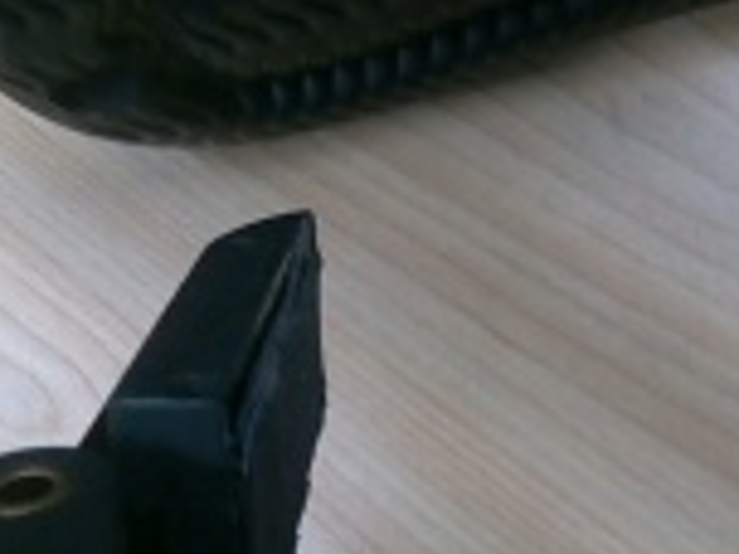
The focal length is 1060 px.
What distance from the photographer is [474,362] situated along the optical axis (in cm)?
19.0

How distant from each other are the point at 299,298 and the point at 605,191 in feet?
0.364

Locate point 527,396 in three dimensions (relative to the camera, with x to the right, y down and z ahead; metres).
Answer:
(0.029, 0.021, 0.189)

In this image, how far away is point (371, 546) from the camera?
7.44 inches

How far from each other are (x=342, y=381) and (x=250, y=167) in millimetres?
42

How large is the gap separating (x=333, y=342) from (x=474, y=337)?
25 mm

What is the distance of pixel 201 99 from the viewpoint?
0.545ft

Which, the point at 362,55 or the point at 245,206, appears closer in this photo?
the point at 362,55

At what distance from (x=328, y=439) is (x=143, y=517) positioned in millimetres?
117

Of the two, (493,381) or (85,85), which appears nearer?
(85,85)

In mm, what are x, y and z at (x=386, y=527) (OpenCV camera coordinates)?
(4, 44, 189)

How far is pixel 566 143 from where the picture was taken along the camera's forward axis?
0.631 feet

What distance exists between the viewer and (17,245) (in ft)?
0.645

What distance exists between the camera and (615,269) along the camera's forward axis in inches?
7.48

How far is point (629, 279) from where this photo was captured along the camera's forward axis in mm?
190

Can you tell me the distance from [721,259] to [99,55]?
0.113 m

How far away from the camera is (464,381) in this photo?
0.190m

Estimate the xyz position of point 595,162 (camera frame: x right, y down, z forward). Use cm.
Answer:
(4.2, -2.1, 19.2)

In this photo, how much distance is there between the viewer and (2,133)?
0.198 metres

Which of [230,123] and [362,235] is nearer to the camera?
[230,123]

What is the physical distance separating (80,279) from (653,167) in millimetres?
106
